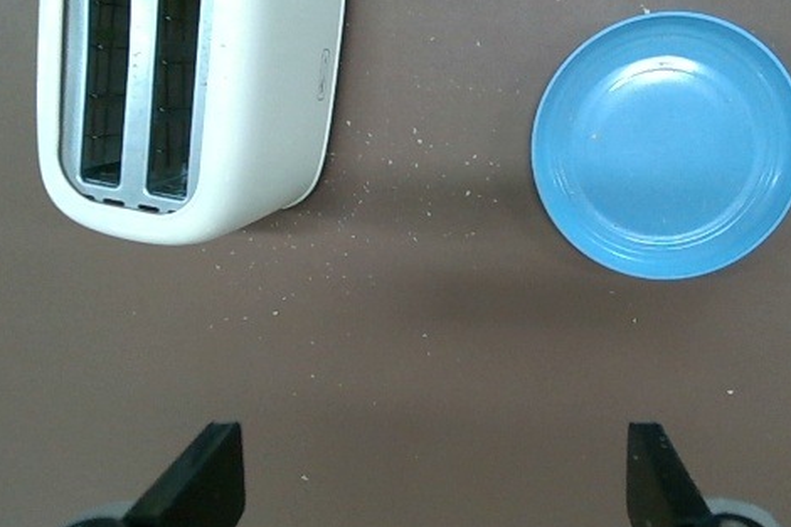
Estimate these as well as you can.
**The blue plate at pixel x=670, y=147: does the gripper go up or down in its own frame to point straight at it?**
Up.

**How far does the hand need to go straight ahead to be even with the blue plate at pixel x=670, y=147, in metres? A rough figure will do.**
Approximately 0.34 m.

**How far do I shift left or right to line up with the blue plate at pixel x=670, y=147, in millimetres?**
156 mm to the right.

